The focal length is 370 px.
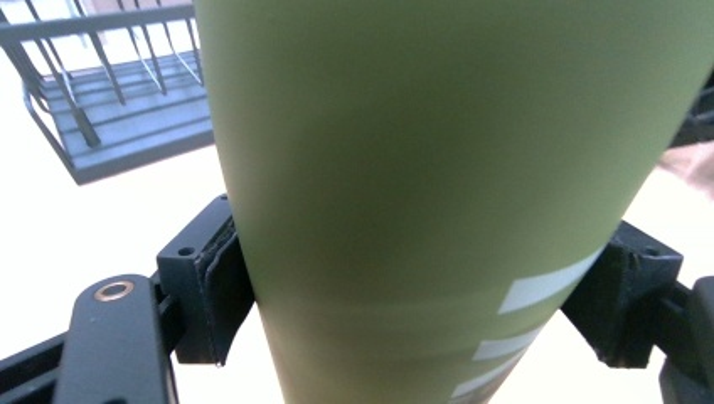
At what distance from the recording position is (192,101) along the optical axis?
0.293m

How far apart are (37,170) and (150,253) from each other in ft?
0.419

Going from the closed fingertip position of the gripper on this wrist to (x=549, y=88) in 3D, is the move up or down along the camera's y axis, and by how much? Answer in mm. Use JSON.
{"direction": "up", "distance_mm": 19}

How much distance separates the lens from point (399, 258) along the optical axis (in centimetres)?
4.8

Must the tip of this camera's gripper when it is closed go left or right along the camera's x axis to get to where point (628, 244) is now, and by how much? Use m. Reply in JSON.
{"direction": "right", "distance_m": 0.044}

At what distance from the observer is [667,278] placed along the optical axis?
6.9 cm

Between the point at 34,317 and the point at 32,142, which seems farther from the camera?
the point at 32,142

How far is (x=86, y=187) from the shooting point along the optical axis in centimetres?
25.0

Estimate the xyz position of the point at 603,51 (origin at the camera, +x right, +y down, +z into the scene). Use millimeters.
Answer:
(23, -14, 34)

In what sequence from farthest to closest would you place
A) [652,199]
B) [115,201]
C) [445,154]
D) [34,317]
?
[652,199], [115,201], [34,317], [445,154]

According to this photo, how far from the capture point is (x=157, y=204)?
24.2 cm

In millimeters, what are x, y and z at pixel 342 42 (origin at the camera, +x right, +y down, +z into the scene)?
(-1, -16, 35)

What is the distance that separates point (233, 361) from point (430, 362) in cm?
14.2

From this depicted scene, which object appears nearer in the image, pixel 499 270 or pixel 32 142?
pixel 499 270

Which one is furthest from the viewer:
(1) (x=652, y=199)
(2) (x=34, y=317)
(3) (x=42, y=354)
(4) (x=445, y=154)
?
(1) (x=652, y=199)

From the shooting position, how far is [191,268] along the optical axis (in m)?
0.067

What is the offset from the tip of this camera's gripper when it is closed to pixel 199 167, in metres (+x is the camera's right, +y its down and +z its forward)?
(-0.127, -0.033, 0.157)

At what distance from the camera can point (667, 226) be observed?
25.5cm

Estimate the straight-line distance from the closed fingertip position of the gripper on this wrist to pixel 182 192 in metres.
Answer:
0.189

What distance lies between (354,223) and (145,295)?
0.043m

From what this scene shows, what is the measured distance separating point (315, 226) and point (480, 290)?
2.5 cm

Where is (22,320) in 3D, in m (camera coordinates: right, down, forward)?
(-0.167, 0.059, 0.181)

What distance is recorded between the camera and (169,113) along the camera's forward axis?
282 mm

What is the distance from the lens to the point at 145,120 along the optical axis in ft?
0.902

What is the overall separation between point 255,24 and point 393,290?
1.48 inches
